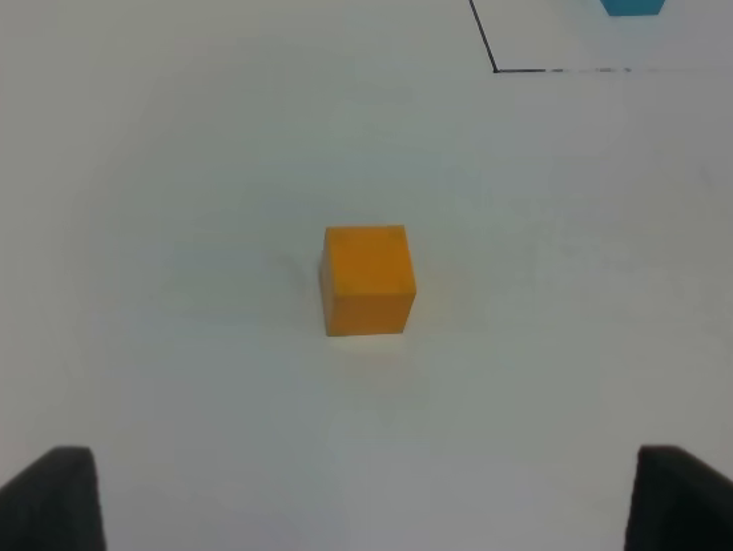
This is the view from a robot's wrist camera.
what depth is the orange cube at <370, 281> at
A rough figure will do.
I'd say 362 millimetres.

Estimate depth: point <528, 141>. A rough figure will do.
About 498 millimetres from the camera.

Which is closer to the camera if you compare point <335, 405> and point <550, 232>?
Point <335, 405> is in front.

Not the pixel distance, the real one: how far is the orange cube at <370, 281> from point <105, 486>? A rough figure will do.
I'd say 140 millimetres.

